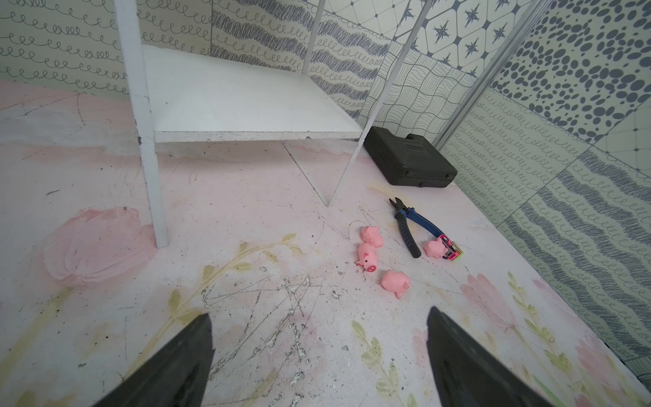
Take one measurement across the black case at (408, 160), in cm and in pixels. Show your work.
True span ~ 26.1 cm
Edge pixels: (368, 152), (456, 170)
Apparent span = sqrt((456 - 368)**2 + (170 - 152)**2) = 90 px
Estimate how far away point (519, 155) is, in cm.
67.8
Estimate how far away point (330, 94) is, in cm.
63.0
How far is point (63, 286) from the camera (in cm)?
23.7
